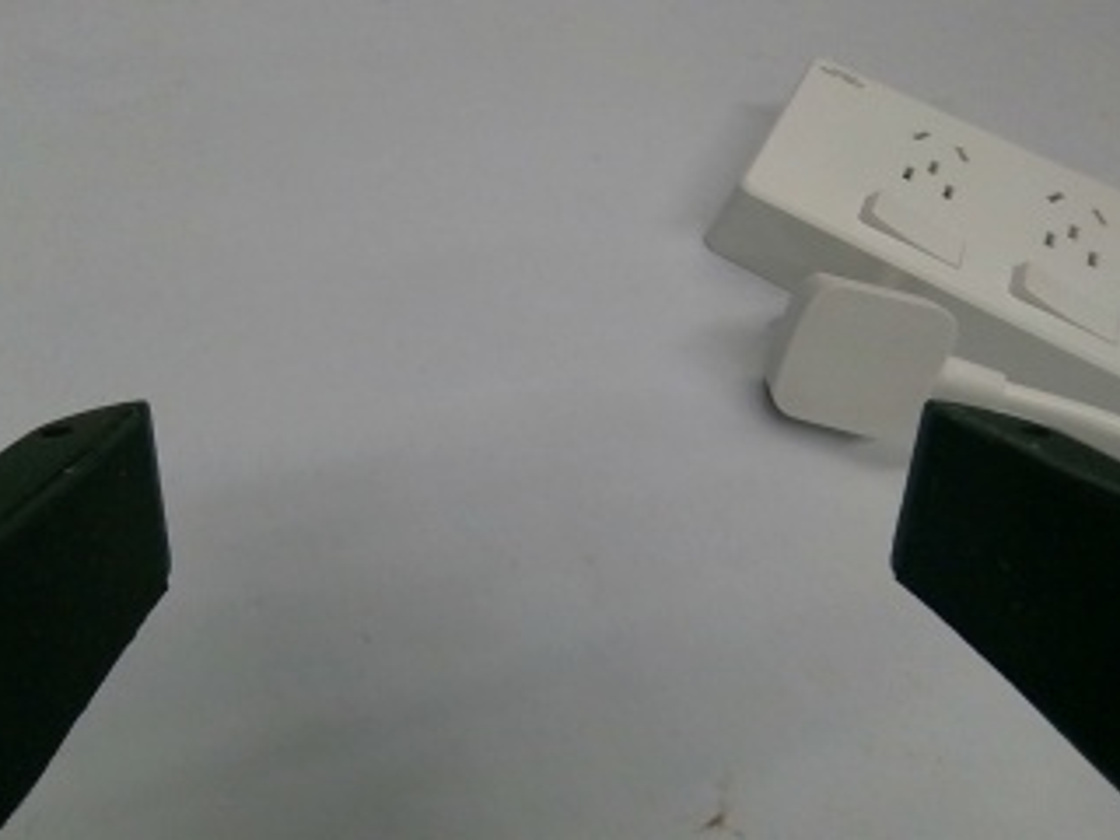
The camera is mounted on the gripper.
Input: I'd like to know which is nearer the camera: the white square plug or the white rectangular plastic power strip.
Output: white square plug
Input: How broad is the white square plug? I need it in cm. Digits only.
Output: 3.8
